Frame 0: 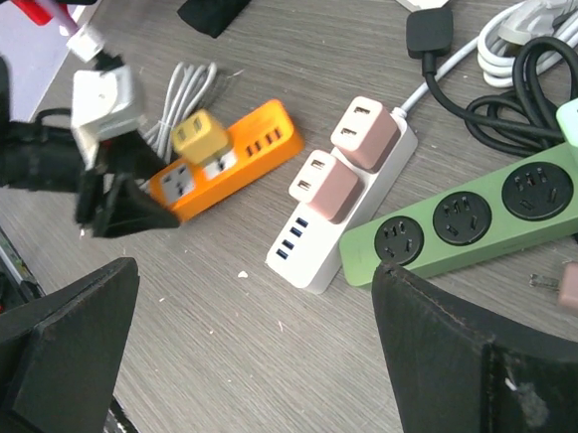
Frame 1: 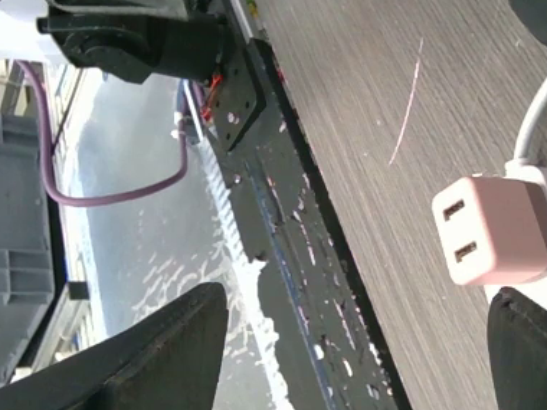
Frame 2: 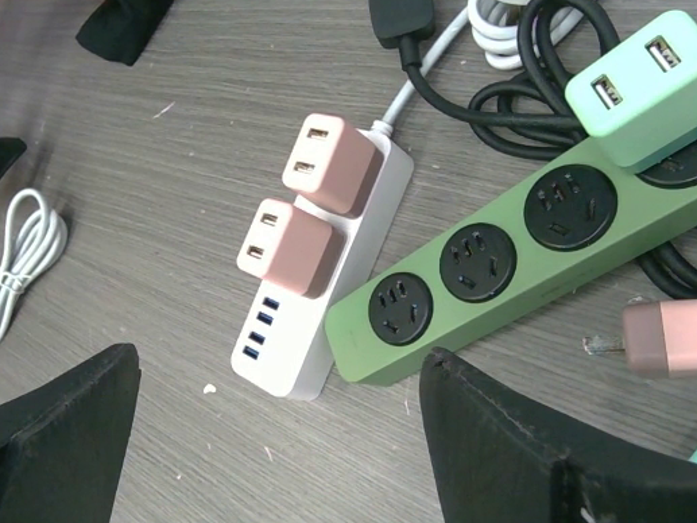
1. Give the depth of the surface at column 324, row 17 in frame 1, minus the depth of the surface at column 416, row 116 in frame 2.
108 millimetres
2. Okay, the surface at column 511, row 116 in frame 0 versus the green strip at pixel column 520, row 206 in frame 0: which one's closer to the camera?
the green strip at pixel column 520, row 206 in frame 0
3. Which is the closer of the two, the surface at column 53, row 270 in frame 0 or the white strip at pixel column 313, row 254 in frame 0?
the white strip at pixel column 313, row 254 in frame 0
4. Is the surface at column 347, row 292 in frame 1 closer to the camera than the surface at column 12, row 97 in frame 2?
yes
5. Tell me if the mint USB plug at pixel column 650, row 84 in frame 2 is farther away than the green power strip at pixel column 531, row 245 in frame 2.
no
